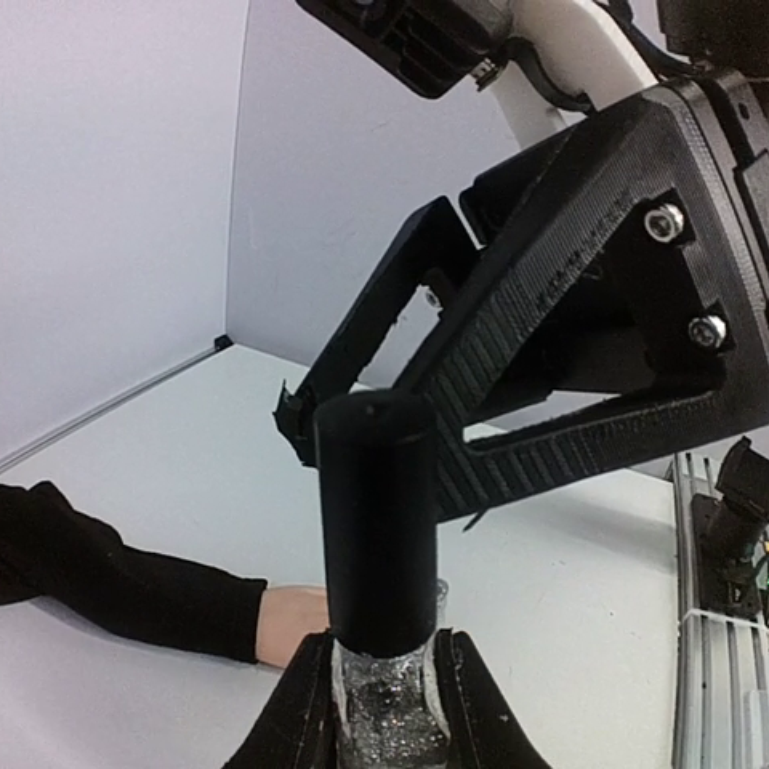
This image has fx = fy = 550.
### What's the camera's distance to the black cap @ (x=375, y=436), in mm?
Roughly 66 mm.

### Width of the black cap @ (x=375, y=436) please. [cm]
Roughly 1.5 cm.

